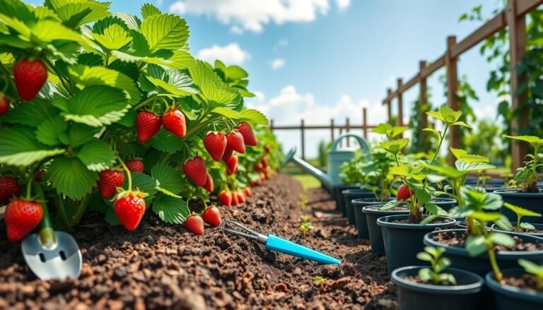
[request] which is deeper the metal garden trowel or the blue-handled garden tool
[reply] the blue-handled garden tool
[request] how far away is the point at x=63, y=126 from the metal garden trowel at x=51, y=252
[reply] roughly 166 millimeters
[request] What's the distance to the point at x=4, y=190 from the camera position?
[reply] roughly 807 millimeters
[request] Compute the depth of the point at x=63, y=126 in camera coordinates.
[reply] roughly 788 millimeters
